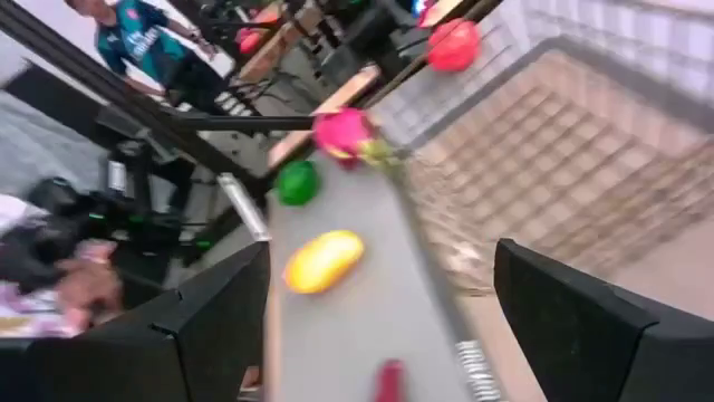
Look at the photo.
Q1. Tell me: the mango near (325, 259) or pixel (636, 180), which is nearer the camera?
A1. pixel (636, 180)

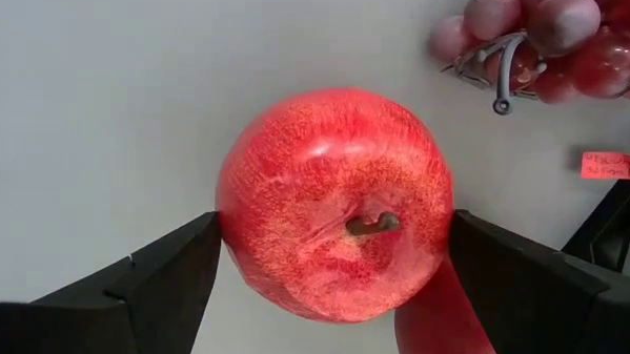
Q2. Tell me: pixel (181, 242) or pixel (581, 69), which is nearer the camera?
A2. pixel (181, 242)

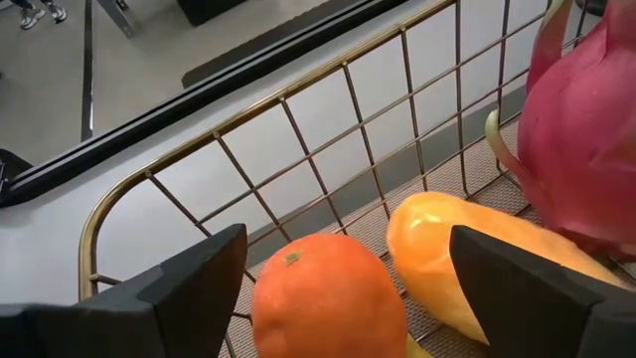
Q3. Tell me: the yellow-orange mango near (428, 249) or pixel (479, 234), which is nearer the camera?
A3. pixel (479, 234)

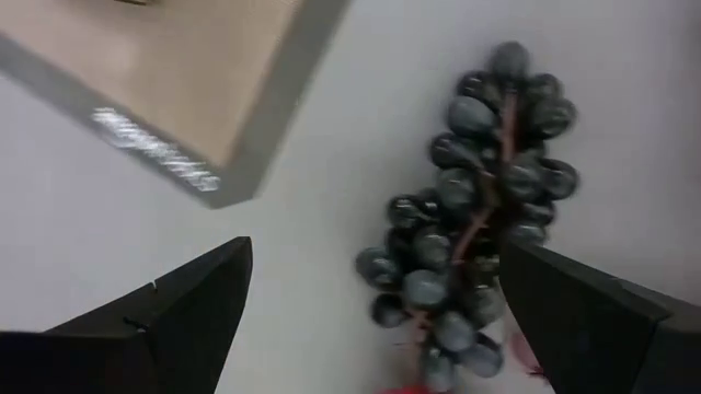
Q4. Tell me: pixel (145, 33) or the dark grapes near (471, 241), which is nearer the camera?
A4. the dark grapes near (471, 241)

